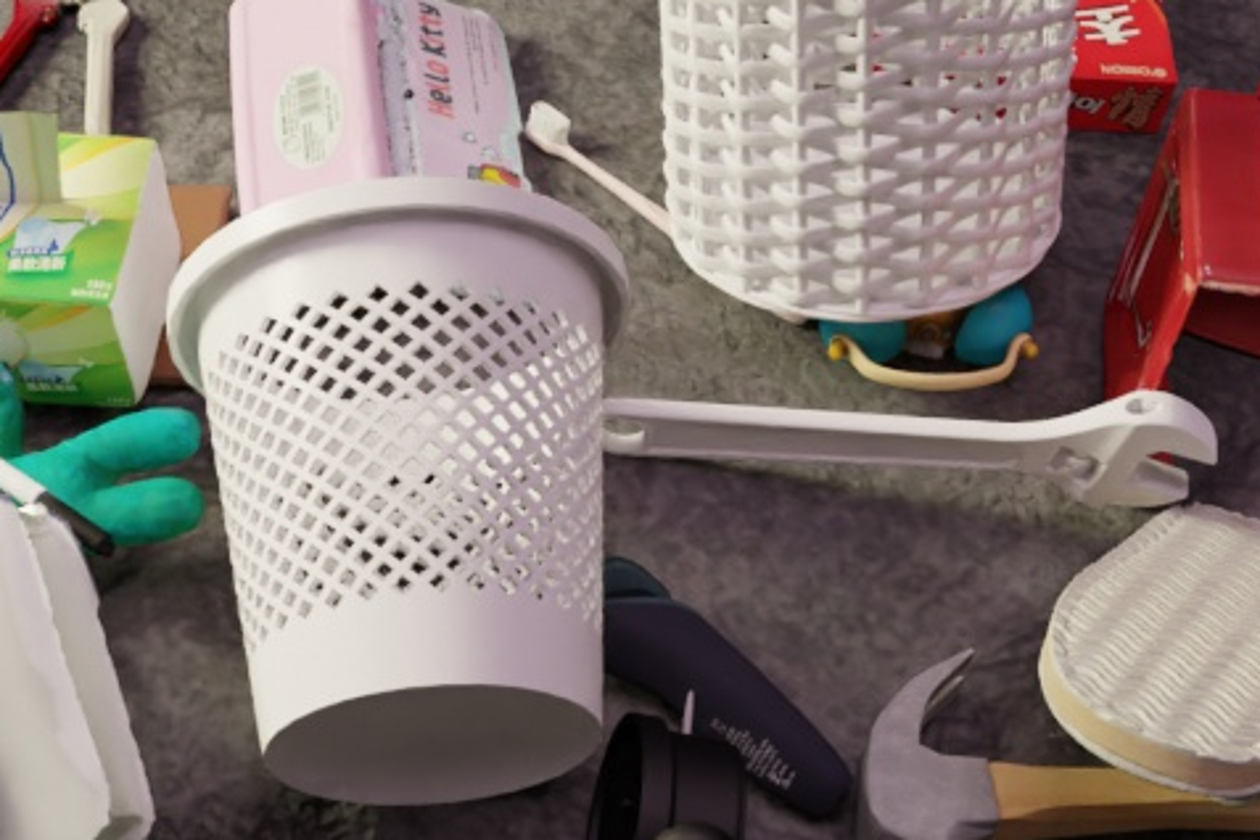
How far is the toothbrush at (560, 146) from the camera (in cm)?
118.3
